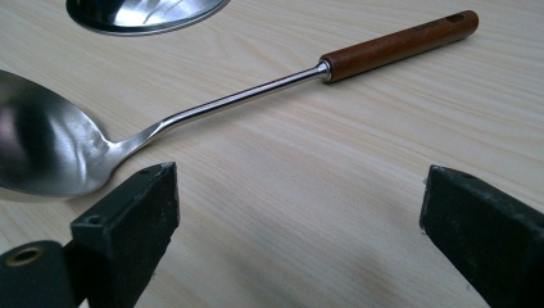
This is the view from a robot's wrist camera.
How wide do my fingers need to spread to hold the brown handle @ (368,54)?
Something like 16 millimetres.
